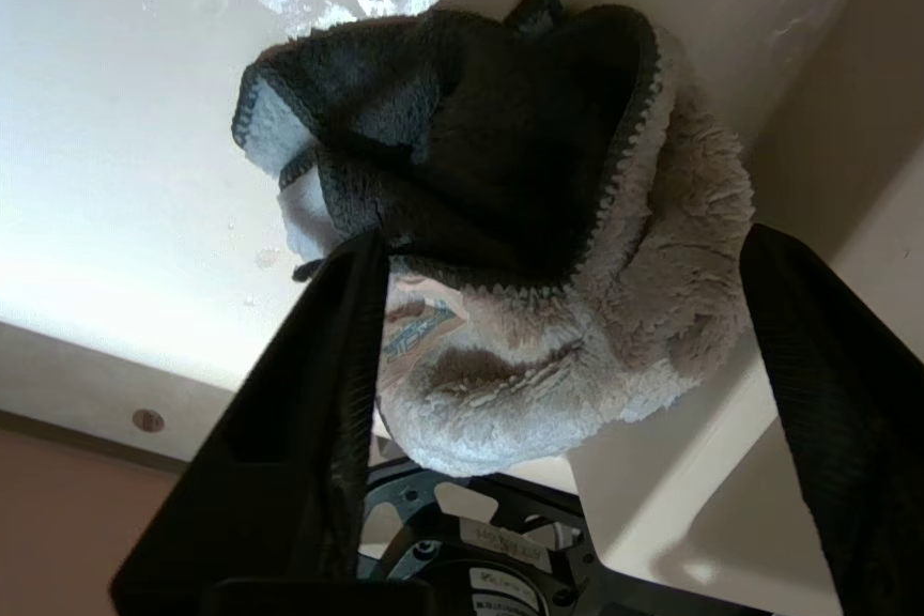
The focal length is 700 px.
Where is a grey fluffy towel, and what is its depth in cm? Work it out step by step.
Position in the image: (513, 140)
Edges: (422, 15), (628, 420)
Apparent span = sqrt((628 - 422)^2 + (420 - 15)^2) = 454 px
True span ≈ 10.9 cm
Distance = focal length * true span / apparent span = 700 * 10.9 / 454 = 16.8 cm
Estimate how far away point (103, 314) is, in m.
0.235
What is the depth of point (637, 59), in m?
0.158
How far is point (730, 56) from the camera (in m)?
0.204
